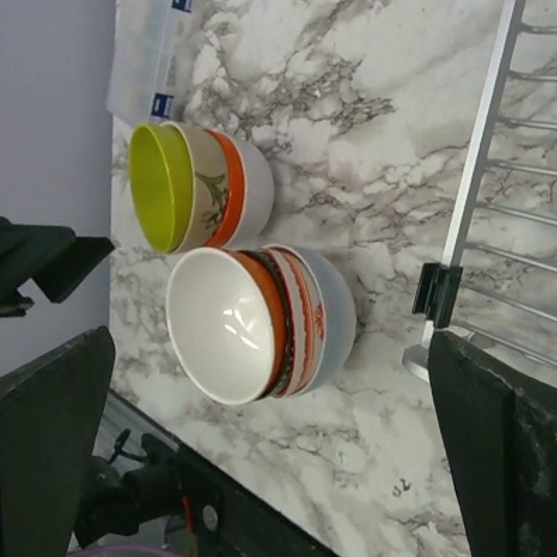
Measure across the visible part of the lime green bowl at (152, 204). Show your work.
Real size ≈ 11.3 cm
Edges: (161, 127), (161, 252)
Size in the image = 252 - 127 = 125 px
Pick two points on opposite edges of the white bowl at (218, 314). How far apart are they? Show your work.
Real size ≈ 11.7 cm
Edges: (195, 251), (246, 403)
Size in the image = sqrt((246 - 195)^2 + (403 - 251)^2) = 160 px
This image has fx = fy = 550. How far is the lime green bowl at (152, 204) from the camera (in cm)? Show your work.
Distance from the camera = focal length * real size / size in the image = 550 * 11.3 / 125 = 49.7 cm
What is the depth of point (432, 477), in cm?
39.9
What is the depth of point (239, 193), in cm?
47.6
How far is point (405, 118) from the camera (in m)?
0.409
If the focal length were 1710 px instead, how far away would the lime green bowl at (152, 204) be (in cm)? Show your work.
Distance from the camera = focal length * real size / size in the image = 1710 * 11.3 / 125 = 154.6 cm
